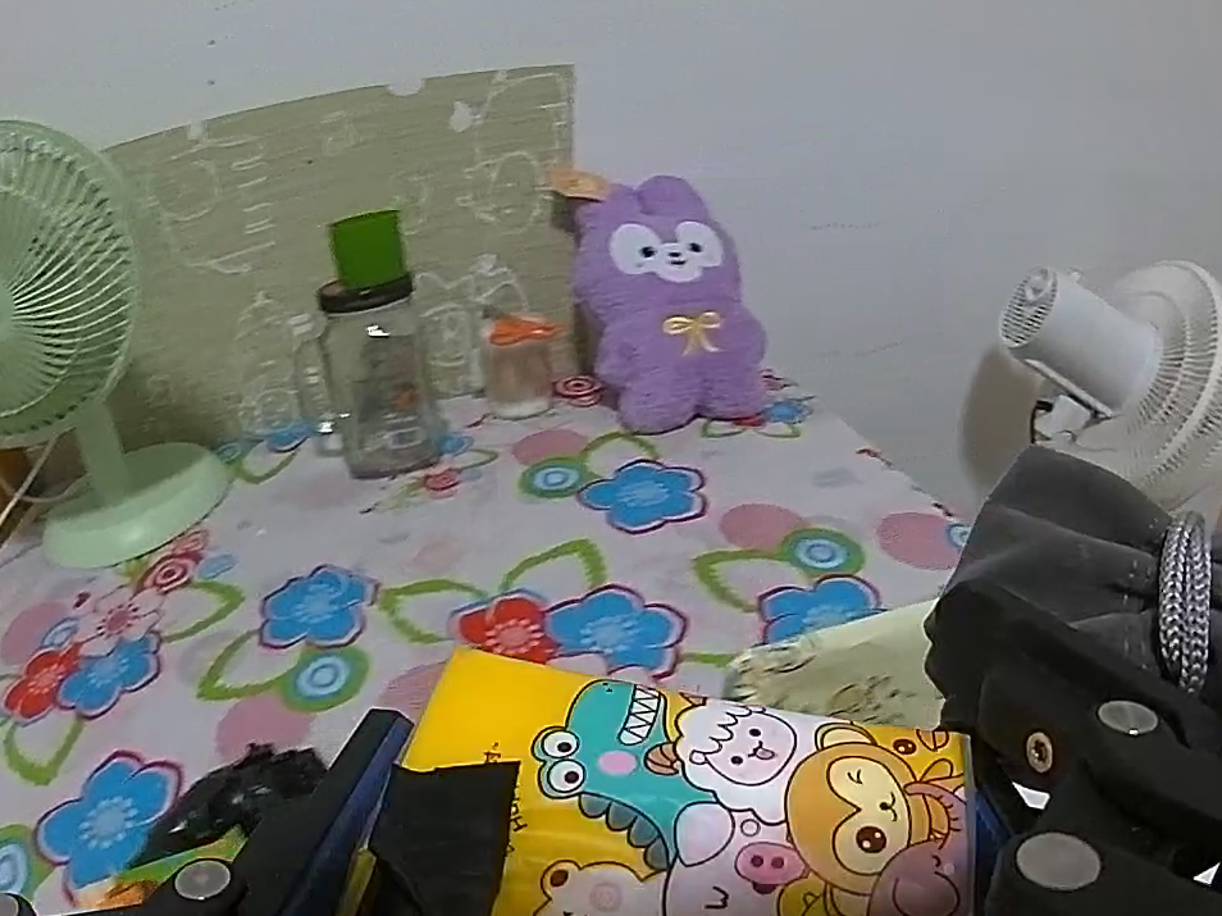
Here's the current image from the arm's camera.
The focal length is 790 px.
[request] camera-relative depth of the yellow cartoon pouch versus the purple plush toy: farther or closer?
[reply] closer
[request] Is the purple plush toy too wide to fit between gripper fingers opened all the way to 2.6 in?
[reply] yes
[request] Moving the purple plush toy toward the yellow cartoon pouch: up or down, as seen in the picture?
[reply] down
